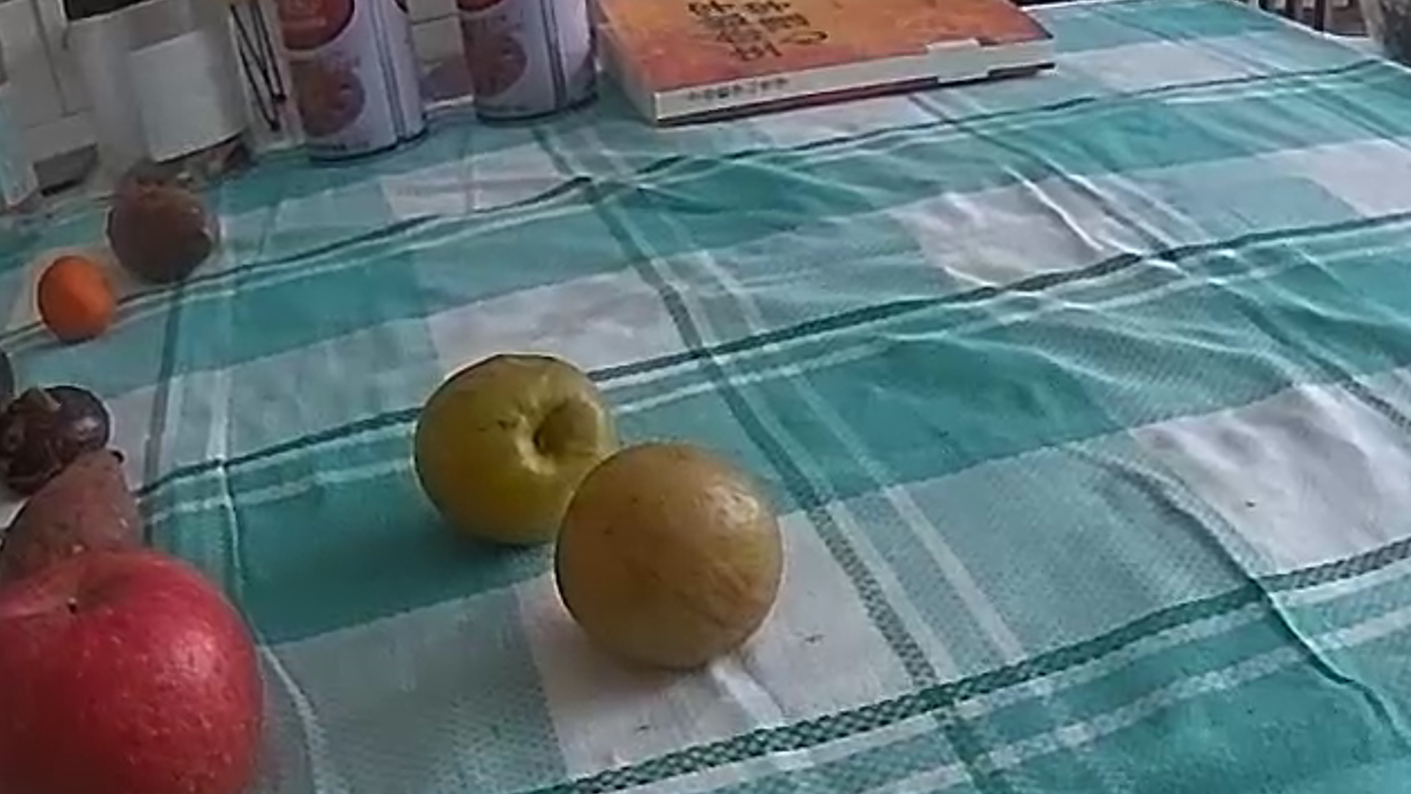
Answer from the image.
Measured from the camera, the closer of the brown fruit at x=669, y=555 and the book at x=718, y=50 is the brown fruit.
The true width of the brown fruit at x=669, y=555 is 0.048 meters.
